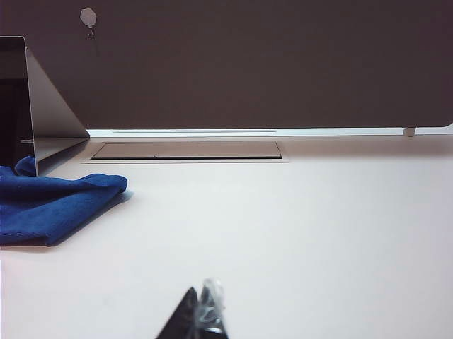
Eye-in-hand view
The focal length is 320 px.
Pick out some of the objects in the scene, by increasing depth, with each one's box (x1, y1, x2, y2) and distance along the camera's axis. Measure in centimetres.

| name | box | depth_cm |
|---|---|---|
| blue cloth | [0, 167, 127, 246] | 42.1 |
| white plastic hook | [80, 8, 97, 29] | 63.3 |

